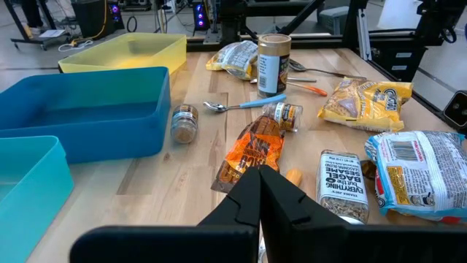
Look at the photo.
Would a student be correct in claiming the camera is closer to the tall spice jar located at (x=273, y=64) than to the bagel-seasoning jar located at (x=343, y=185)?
no

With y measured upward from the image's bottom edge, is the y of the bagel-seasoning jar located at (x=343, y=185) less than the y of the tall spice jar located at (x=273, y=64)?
yes

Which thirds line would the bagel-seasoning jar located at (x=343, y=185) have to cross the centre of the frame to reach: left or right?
left

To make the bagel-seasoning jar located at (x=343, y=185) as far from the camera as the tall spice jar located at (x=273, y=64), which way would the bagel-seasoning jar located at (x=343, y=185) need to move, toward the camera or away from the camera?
away from the camera

